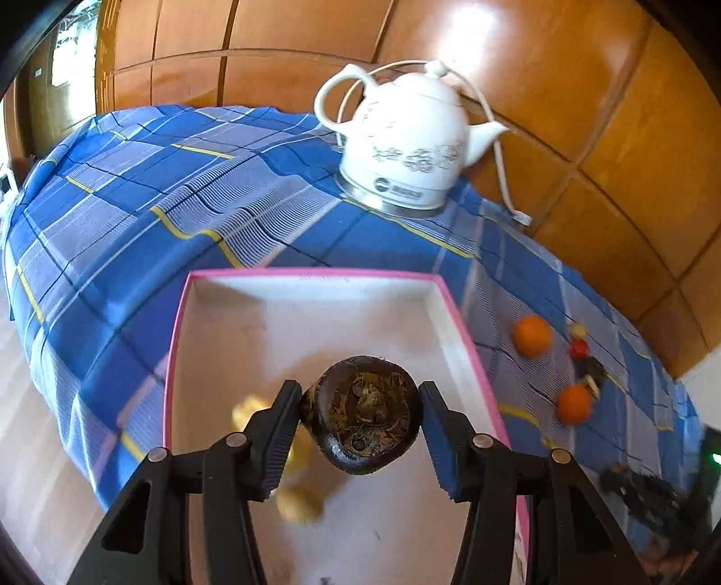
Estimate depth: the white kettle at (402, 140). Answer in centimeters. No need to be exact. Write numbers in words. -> twenty-four centimetres
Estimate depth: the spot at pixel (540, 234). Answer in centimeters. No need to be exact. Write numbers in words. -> forty-two centimetres
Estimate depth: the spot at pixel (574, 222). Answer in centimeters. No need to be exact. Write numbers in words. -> thirty-seven centimetres
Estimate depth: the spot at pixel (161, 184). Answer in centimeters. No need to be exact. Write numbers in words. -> twenty-five centimetres
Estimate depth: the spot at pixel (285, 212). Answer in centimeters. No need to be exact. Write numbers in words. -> twenty-six centimetres
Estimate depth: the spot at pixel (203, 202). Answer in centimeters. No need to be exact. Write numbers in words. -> twenty-three centimetres
